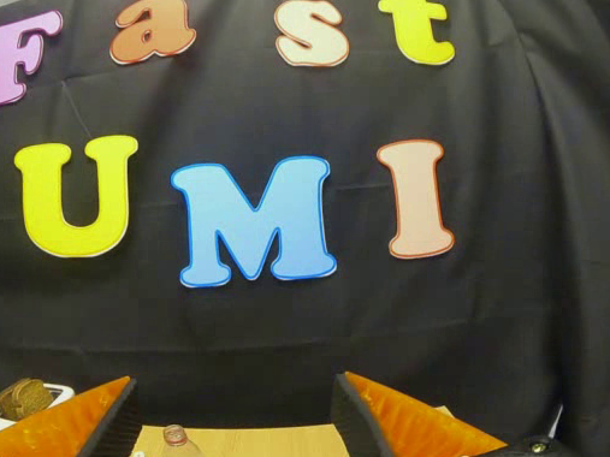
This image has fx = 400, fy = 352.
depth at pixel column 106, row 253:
78.2 centimetres
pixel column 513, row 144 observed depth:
83.4 centimetres
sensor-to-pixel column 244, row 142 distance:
82.9 centimetres
